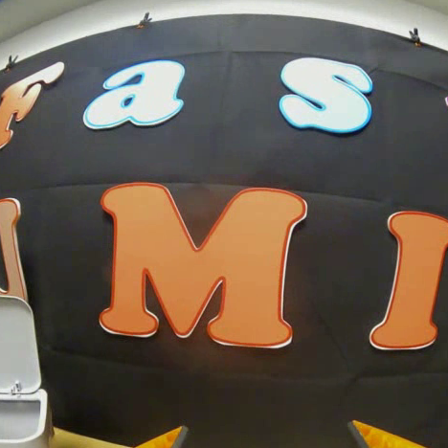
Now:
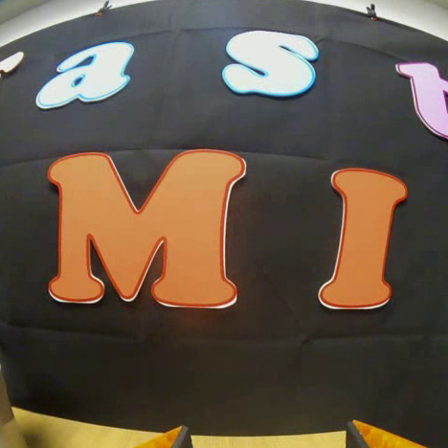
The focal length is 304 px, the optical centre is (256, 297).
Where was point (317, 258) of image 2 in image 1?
[370, 301]
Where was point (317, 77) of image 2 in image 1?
[373, 111]
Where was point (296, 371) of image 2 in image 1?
[342, 407]
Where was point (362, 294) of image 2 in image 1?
[410, 335]
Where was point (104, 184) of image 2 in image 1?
[162, 217]
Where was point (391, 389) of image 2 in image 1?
[428, 423]
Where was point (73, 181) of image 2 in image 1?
[128, 211]
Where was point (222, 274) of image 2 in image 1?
[279, 315]
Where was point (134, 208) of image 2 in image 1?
[193, 245]
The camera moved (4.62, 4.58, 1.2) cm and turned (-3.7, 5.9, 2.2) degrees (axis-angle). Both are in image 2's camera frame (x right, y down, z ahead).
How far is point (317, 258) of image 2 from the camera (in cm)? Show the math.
Same point in image 1: (370, 301)
Lens distortion: too large to triangulate
Estimated depth: about 55.7 cm
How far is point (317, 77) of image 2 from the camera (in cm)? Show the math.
Same point in image 1: (373, 111)
Lens distortion: too large to triangulate
Estimated depth: about 46.5 cm
